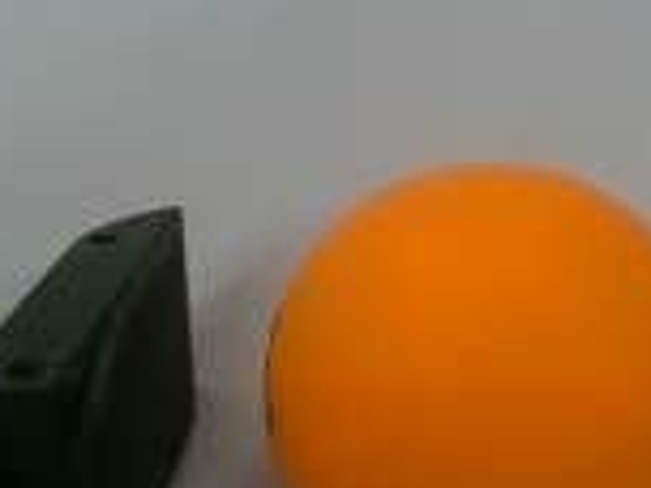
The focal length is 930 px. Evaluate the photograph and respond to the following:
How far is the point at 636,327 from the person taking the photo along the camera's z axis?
0.231ft

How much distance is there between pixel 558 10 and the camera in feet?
0.43

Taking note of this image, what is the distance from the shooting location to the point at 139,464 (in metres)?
0.08

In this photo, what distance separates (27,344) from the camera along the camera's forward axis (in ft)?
0.22

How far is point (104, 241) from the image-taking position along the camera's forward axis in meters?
0.09

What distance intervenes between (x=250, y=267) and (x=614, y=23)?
0.06 metres

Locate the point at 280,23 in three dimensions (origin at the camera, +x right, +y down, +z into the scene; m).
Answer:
(-0.006, -0.031, 0.134)

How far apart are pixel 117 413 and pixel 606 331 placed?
37 millimetres

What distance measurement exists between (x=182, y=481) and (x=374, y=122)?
5.3 cm

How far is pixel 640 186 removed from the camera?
116 mm

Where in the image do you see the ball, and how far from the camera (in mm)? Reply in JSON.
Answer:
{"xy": [494, 387], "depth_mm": 69}

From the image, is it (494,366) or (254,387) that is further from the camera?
(254,387)

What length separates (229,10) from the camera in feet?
0.44

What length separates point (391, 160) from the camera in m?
0.12

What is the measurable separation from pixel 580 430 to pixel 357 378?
18 mm

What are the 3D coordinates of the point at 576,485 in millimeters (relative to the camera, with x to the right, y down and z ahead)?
(20, 19, 71)

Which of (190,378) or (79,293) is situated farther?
(190,378)

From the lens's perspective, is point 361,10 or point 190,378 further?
point 361,10
